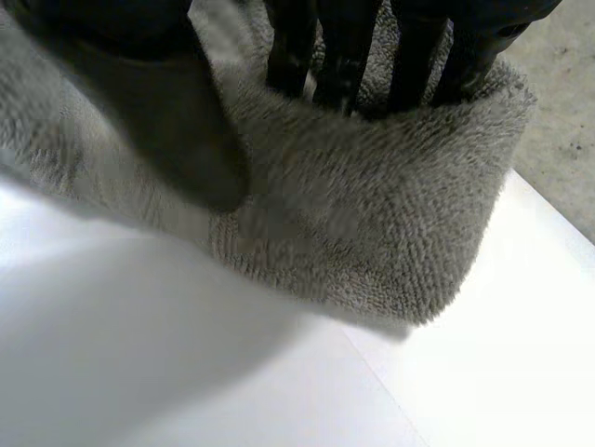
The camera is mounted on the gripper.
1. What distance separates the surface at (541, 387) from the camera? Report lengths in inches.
13.0 in
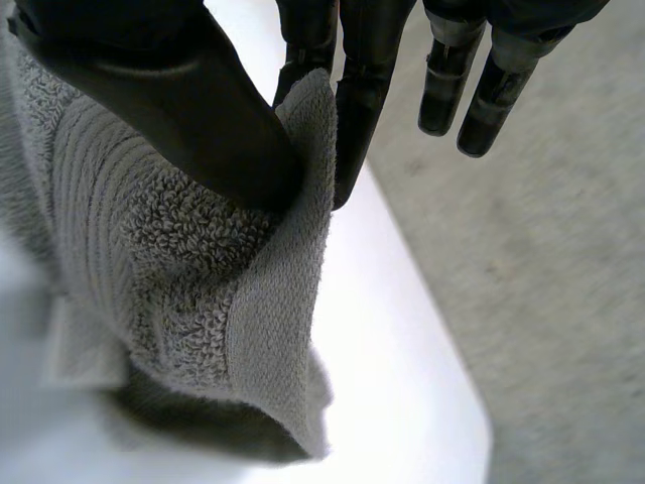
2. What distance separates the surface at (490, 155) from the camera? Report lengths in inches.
23.9 in
